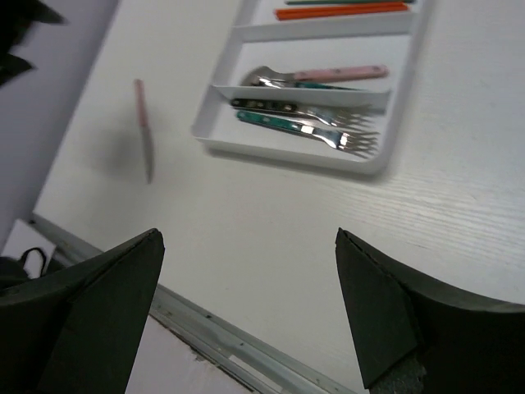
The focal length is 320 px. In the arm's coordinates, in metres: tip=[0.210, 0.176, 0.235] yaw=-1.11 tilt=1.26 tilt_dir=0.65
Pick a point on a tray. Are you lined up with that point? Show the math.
Tray: pixel (372, 38)
Where the gripper would land if lowered vertically: (361, 278)
Gap right in the image ≈ 0.041 m
Gap up in the image ≈ 0.288 m
Image right, in the arm's axes = (cos(yaw), sin(yaw)) = (cos(-1.11), sin(-1.11)) = (0.445, -0.896)
Image up, in the arm's axes = (-sin(yaw), cos(yaw)) = (0.896, 0.445)
Move = gap right × image right + gap up × image up = 0.041 × (0.445, -0.896) + 0.288 × (0.896, 0.445) = (0.276, 0.091) m
Goal = tip + move = (0.210, 0.176) + (0.276, 0.091) = (0.486, 0.267) m
Distance to move = √(0.276² + 0.091²) = 0.291 m
Lined up (within 0.02 m)? 0.291 ≥ 0.02, so no
